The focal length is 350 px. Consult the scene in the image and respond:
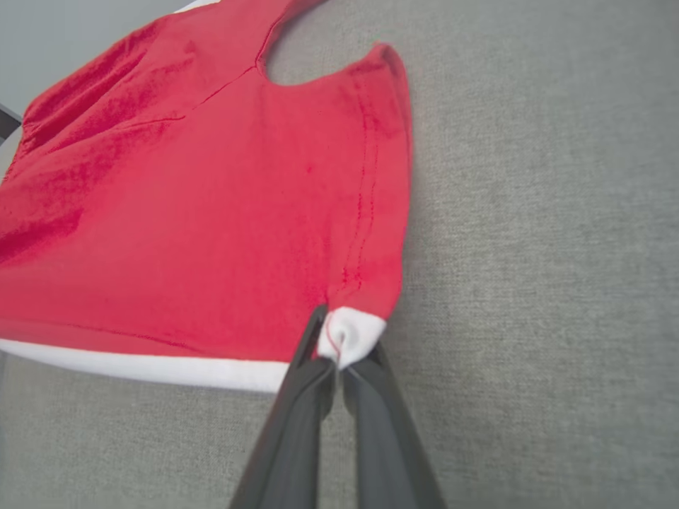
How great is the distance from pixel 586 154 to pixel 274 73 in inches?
7.29

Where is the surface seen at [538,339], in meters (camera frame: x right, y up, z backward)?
(0.064, -0.028, -0.111)

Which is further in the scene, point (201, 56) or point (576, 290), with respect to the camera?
point (201, 56)

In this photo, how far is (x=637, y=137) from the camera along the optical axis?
0.384ft

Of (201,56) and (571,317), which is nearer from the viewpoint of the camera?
(571,317)

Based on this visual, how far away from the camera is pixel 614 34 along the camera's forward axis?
0.14 meters

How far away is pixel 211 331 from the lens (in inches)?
6.34

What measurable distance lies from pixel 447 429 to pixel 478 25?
0.18m

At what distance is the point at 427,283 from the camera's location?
13.3 centimetres

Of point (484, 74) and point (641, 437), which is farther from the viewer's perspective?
point (484, 74)

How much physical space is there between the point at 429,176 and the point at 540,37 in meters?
0.08

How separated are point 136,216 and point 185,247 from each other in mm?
55

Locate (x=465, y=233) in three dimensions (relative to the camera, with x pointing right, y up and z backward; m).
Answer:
(0.047, 0.008, -0.133)

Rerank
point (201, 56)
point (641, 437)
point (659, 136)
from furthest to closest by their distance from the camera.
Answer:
point (201, 56)
point (659, 136)
point (641, 437)

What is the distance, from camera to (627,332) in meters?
0.10

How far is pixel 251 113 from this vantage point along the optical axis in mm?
210

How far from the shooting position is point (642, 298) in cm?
10.1

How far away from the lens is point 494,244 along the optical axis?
0.13 m

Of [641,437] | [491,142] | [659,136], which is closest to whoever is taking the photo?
[641,437]

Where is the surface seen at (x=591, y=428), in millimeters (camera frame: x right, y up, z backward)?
(74, -51, -97)

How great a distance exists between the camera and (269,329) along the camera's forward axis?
14.6cm

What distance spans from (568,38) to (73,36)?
2.769ft

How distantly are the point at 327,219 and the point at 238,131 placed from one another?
9.4 cm
